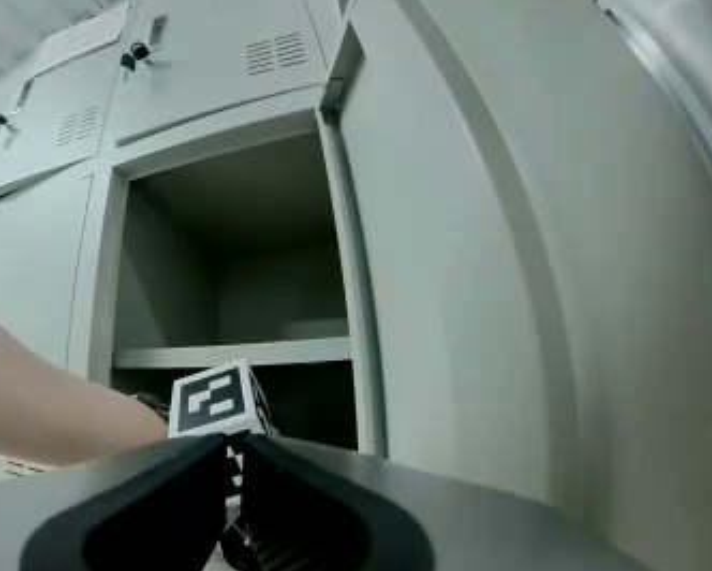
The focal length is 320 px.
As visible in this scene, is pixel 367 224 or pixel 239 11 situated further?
pixel 239 11

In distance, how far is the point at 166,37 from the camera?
32.4 centimetres

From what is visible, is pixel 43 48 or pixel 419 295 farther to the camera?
pixel 43 48

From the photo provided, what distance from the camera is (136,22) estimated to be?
34.9cm

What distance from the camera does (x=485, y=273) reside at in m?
0.129

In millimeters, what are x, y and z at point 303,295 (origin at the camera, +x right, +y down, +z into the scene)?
(-99, 19, 624)

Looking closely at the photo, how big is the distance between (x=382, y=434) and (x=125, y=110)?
433 millimetres

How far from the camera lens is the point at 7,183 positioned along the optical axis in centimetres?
26.6

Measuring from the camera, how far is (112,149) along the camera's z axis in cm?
28.2

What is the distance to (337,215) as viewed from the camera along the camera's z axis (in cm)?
25.5

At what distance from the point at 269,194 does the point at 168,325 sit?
23.9 centimetres

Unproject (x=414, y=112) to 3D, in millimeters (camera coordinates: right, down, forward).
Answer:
(33, -84, 157)

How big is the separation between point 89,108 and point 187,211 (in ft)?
0.689

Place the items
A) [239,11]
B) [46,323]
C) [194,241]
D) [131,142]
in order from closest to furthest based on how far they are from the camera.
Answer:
[46,323] → [131,142] → [239,11] → [194,241]

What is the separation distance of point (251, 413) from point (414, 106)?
0.668ft

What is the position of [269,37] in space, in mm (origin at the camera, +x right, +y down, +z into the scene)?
(-80, -287, 310)

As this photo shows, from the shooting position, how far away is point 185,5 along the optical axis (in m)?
0.345

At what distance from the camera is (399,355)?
20.8 cm

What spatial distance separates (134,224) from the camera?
326 mm

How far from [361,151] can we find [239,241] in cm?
39.5

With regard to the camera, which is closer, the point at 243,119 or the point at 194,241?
the point at 243,119

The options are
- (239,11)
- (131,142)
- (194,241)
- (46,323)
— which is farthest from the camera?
(194,241)

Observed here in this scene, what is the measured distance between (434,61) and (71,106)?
0.489 metres
